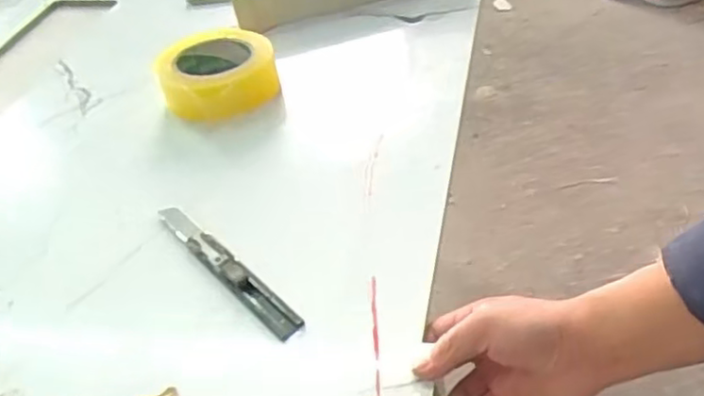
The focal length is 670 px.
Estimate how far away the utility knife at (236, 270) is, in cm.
53.7
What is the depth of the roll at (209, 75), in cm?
70.6
